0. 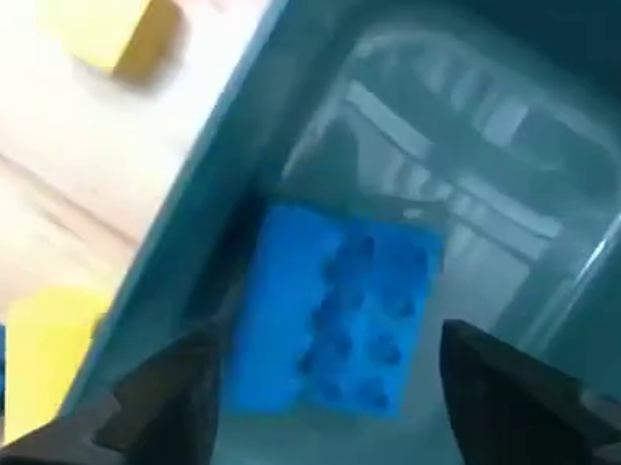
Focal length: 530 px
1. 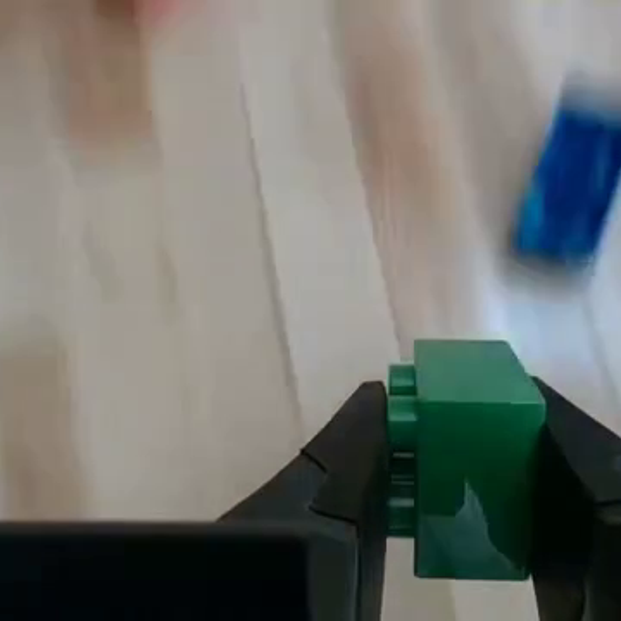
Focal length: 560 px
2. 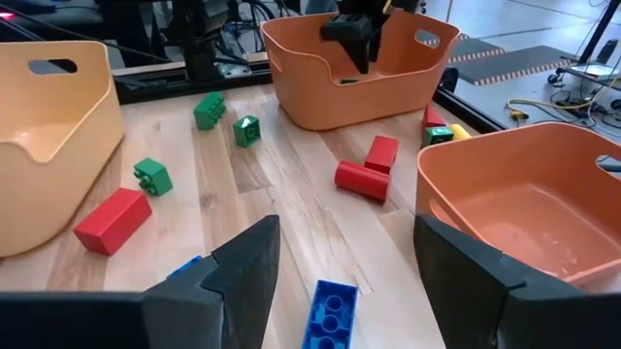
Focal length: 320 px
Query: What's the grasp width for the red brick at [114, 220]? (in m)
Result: 0.042 m
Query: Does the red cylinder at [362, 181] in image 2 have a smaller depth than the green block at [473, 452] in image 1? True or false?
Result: False
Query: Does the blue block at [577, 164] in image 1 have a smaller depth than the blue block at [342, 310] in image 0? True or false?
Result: False
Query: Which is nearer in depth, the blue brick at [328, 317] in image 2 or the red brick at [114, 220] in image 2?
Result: The blue brick
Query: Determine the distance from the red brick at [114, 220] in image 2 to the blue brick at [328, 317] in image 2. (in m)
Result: 0.216 m
